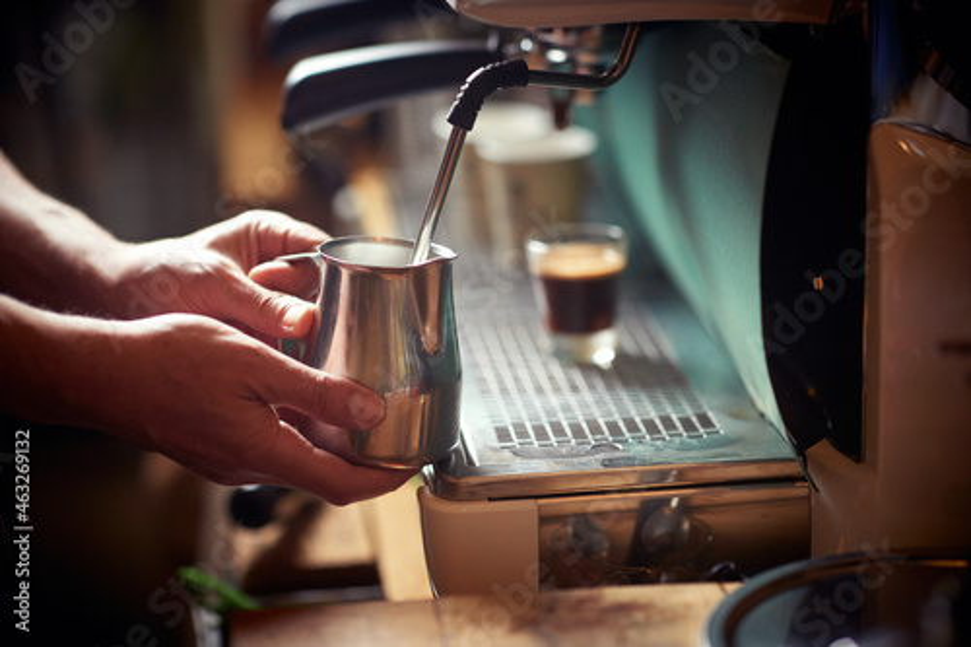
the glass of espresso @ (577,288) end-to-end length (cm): 7.3
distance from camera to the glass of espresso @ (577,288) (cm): 83.7
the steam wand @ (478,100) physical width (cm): 1.0
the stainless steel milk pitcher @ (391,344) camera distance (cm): 63.4
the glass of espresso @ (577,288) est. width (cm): 4.4
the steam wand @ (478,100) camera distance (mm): 631
